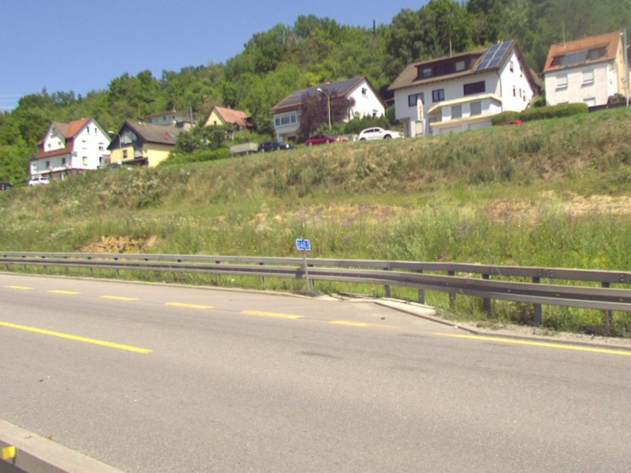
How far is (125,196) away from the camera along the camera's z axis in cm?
6319

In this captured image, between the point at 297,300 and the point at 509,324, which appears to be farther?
the point at 297,300

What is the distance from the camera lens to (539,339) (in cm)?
892

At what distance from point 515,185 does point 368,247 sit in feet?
71.6

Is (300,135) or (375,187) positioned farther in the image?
(300,135)

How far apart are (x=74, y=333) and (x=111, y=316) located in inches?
98.5

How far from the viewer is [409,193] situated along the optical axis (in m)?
44.1

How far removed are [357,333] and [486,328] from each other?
203 centimetres

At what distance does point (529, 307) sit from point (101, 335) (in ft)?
22.6

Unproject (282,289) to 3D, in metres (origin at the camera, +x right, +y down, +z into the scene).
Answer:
(-0.88, 1.41, 17.78)

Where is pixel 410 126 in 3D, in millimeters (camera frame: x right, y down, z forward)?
(10828, -12196, 73467)

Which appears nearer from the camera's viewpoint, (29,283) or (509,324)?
(509,324)

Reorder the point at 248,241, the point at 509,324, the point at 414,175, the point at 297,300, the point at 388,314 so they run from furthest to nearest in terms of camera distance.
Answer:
the point at 414,175
the point at 248,241
the point at 297,300
the point at 388,314
the point at 509,324

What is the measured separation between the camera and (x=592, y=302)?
904 centimetres

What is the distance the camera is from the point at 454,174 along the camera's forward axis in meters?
44.0

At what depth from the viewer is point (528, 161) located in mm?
41307

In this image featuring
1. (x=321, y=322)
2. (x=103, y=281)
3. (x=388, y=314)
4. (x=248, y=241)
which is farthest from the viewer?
(x=248, y=241)

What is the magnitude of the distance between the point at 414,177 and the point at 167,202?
24.2 m

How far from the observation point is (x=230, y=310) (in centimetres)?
1367

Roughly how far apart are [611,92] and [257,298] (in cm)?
5404

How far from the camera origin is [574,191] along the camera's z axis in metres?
36.4

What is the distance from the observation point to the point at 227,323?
1150cm

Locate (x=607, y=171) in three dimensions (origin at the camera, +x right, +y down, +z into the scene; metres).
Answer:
(17.14, -3.71, 37.48)
